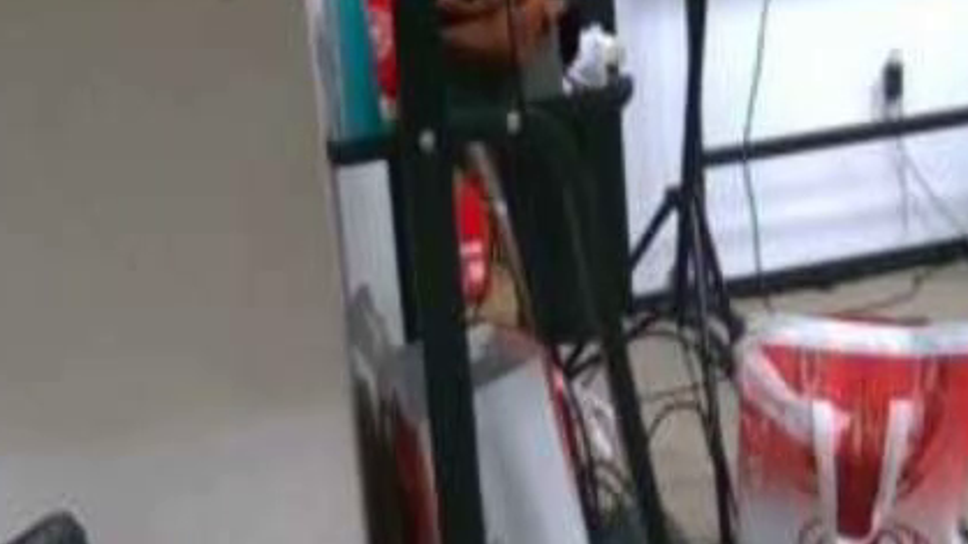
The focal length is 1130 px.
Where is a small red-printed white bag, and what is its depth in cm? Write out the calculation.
Position in the image: (858, 408)
Edge pixels: (738, 481), (965, 487)
Size in the image = √((965 − 738)² + (487 − 481)²) = 227 px
Real size ≈ 26.1 cm
Distance from the camera = focal length × real size ÷ size in the image = 1130 × 26.1 ÷ 227 = 129.9 cm
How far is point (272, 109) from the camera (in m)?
0.813
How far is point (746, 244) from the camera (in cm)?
304.5
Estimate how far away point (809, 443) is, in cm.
136.7
